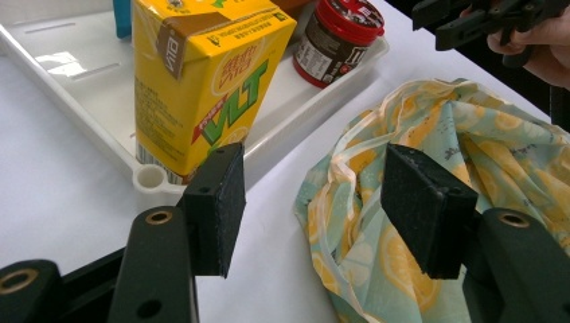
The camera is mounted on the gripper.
(1) Point [213, 101] vs the carton @ [200, 74]: how much deeper into the scene is the first? (in inches) Tell me briefly.
Solution: 0.8 inches farther.
(2) Depth estimate for point [374, 16], please. (in inches) Tell me briefly.
Solution: Roughly 10.6 inches.
(3) How much farther off is point [339, 51] than point [442, 144]? (in inches) Tell me briefly.
Solution: Around 3.6 inches deeper.
(4) From the viewpoint of this shot, is point [366, 19] under 5 inches away? Yes or no?
Solution: No
